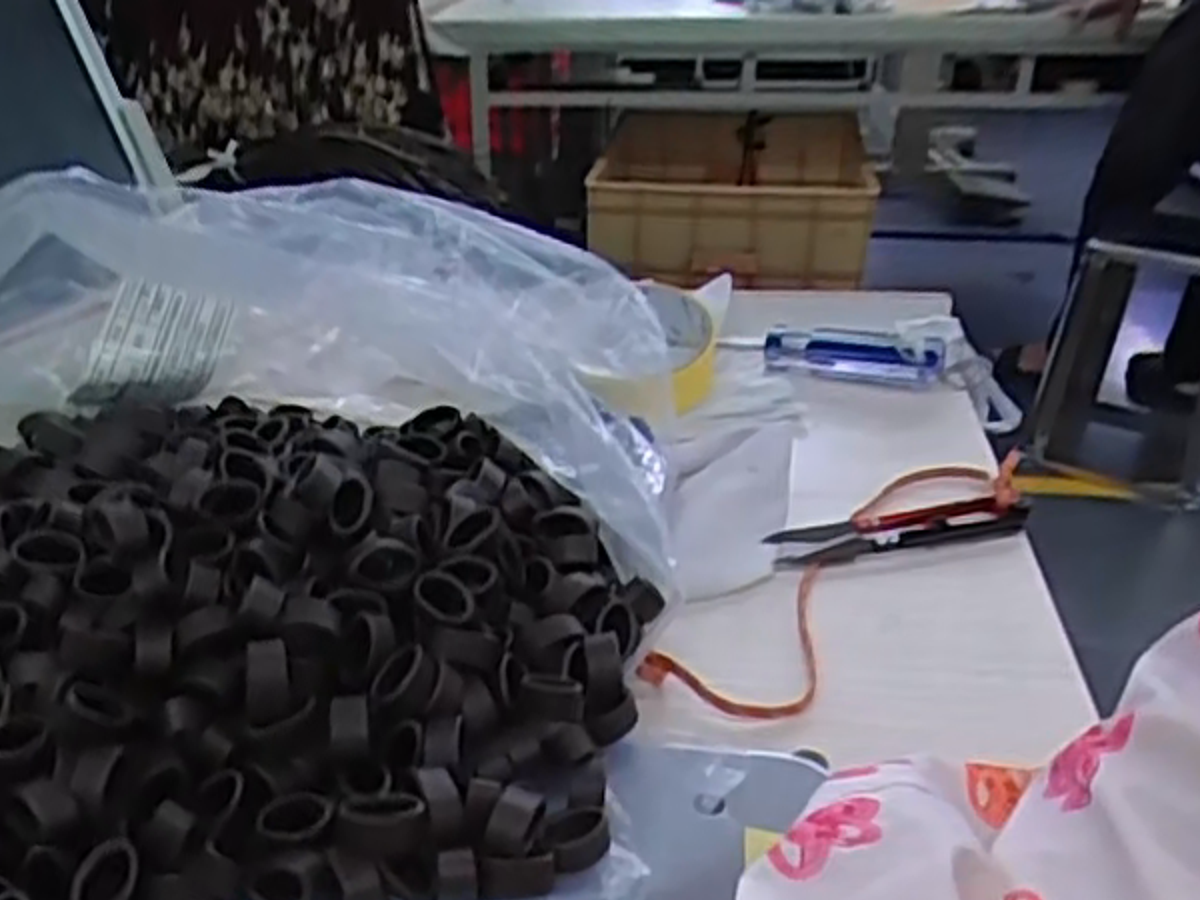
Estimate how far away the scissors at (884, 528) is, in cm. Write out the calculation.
Opposite edges: (779, 552), (1030, 509)
Real span parallel to the image plane ≈ 9.8 cm
Span in pixels = √((1030 − 779)² + (552 − 509)²) = 255 px
Focal length ≈ 1160 px
Depth = focal length × real span ÷ span in pixels = 1160 × 9.8 ÷ 255 = 44.6 cm
